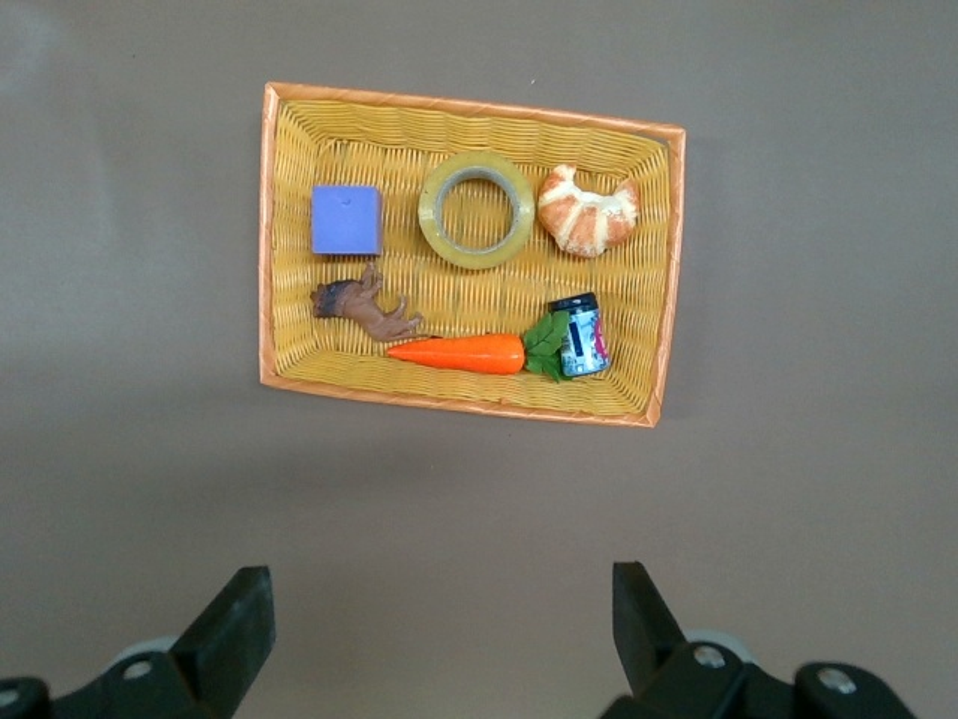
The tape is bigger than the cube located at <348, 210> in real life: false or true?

True.

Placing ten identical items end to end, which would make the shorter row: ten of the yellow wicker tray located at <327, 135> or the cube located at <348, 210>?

The cube.

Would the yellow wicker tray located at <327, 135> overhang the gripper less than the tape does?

No.

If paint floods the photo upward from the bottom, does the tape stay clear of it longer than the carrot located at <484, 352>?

Yes.

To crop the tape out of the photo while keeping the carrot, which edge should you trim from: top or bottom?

Top.

